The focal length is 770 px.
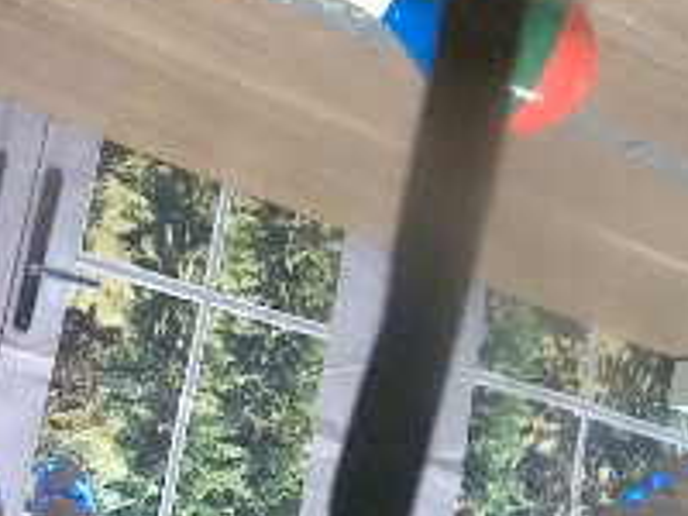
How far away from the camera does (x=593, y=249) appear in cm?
64.3

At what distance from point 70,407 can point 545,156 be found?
358 mm

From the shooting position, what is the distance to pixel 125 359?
0.59 metres

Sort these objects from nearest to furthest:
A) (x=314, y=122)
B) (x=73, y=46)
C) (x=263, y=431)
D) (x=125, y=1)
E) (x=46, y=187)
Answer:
(x=125, y=1) < (x=73, y=46) < (x=314, y=122) < (x=46, y=187) < (x=263, y=431)

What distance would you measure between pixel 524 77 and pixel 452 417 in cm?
42.9

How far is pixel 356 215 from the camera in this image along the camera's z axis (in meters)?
0.66

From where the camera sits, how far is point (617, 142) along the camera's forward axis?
0.49 metres

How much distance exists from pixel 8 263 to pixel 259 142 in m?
0.21

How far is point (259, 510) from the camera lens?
2.056 feet

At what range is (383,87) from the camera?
47.5 centimetres

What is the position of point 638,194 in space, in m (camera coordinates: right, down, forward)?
(0.167, -0.031, 0.551)

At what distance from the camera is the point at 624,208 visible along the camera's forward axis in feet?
1.86

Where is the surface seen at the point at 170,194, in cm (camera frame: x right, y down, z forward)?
(-14.3, -4.9, 63.1)

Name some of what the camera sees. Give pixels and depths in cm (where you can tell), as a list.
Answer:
- maraca (555, 56): 35.2 cm
- strap (448, 245)

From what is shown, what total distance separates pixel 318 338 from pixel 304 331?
14mm

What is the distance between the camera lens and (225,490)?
61.6 centimetres

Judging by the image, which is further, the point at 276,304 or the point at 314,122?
the point at 276,304

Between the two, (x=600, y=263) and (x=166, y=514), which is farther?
(x=600, y=263)
